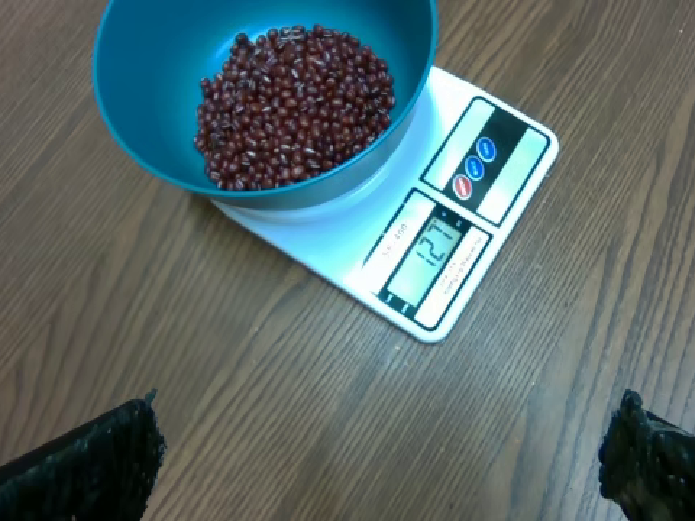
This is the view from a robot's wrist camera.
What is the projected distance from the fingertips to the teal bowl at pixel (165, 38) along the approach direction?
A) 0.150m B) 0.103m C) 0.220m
C
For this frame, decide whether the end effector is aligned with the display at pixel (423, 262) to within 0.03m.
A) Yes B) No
B
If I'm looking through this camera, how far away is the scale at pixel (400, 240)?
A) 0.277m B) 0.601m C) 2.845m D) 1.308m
A
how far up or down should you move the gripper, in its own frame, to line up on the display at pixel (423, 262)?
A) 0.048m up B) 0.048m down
B
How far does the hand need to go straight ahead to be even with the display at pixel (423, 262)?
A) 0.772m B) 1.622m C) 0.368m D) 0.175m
D
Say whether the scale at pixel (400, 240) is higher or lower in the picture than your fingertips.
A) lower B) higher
B
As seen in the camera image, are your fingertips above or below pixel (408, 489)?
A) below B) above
B
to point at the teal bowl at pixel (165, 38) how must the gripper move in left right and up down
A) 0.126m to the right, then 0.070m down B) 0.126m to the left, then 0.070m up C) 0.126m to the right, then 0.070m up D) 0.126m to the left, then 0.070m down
B
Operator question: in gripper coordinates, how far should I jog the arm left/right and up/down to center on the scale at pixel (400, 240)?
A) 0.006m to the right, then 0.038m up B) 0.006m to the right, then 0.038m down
B
